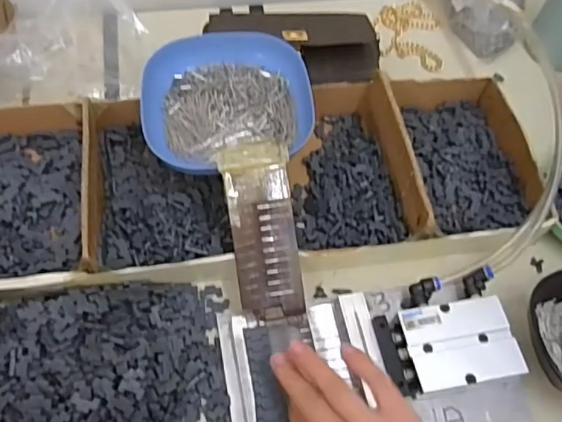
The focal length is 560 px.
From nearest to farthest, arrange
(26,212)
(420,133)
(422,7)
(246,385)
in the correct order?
1. (246,385)
2. (26,212)
3. (420,133)
4. (422,7)

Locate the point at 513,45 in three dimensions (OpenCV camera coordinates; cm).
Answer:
(25.4, -18.0, 62.0)

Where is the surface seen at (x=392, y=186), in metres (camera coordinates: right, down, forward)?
(0.100, -0.022, 0.505)

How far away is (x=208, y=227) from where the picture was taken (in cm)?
47.8

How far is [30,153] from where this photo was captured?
511mm

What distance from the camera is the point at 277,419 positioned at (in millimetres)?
398

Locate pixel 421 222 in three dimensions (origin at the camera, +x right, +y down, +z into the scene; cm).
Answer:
(11.2, 0.9, 45.2)

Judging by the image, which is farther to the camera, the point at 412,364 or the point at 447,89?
the point at 447,89

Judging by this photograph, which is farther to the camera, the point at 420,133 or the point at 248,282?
the point at 420,133

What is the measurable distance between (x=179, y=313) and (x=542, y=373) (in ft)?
0.948

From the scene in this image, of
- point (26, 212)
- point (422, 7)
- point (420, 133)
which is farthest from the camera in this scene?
point (422, 7)

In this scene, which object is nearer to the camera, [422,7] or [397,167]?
[397,167]

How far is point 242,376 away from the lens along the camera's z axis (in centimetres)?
41.4

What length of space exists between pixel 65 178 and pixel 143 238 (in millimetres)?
100

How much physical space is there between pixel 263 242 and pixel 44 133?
0.784ft

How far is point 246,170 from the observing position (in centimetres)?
43.5

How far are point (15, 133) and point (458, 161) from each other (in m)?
0.415

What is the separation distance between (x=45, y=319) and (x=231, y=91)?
0.803ft

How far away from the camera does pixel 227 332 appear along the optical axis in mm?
434

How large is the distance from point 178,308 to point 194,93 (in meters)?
0.189

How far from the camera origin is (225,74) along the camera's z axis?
0.511 meters

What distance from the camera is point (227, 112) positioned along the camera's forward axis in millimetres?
494

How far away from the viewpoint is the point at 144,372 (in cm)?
40.5
